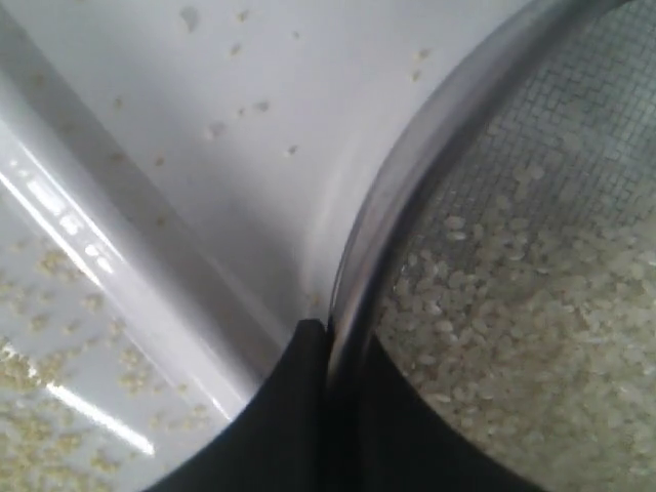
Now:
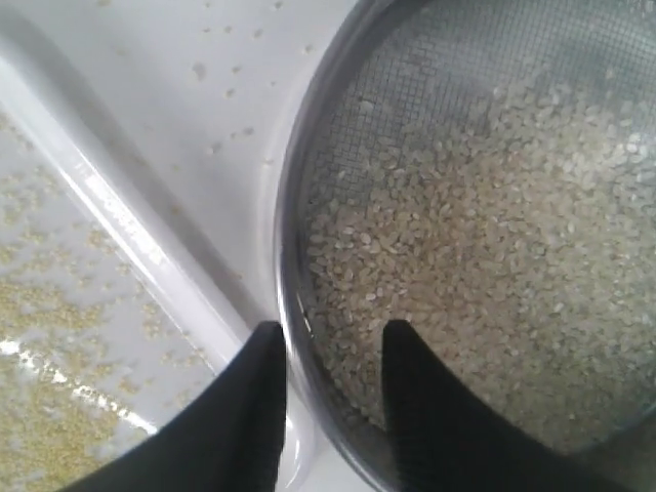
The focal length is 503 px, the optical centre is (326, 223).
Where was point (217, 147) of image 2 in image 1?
[221, 128]
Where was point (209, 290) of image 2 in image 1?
[213, 331]
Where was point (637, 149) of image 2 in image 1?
out of view
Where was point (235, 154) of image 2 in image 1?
[246, 138]
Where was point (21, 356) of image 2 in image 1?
out of view
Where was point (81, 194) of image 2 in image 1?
[25, 200]
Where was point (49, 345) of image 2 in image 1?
out of view
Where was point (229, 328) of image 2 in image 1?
[241, 380]
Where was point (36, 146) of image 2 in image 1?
out of view
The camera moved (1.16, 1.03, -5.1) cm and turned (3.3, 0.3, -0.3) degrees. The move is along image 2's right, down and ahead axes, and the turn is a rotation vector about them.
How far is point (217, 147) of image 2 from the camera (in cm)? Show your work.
Same point in image 1: (221, 128)
Lens distortion: small
Without the rotation = (221, 128) rotated by (-3.3, -0.3, 0.3) degrees = (220, 157)
Parallax in y = 157 - 147 = 10 px
Pixels from centre = 157 - 223 = -66 px
Depth = (focal length × move down - pixels from centre × move ahead) / parallax = (503 × 1.03 - (-66) × (-5.1)) / 10 = (518.09 - 336.6) / 10 = 181.49 / 10 = 18.1 cm
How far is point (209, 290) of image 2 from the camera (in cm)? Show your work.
Same point in image 1: (213, 331)
Lens distortion: small
Without the rotation = (213, 331) rotated by (-3.3, -0.3, 0.3) degrees = (208, 361)
Parallax in y = 361 - 290 = 71 px
Pixels from centre = 361 - 223 = 138 px
Depth = (focal length × move down - pixels from centre × move ahead) / parallax = (503 × 1.03 - 138 × (-5.1)) / 71 = (518.09 - (-703.8)) / 71 = 1221.89 / 71 = 17.2 cm
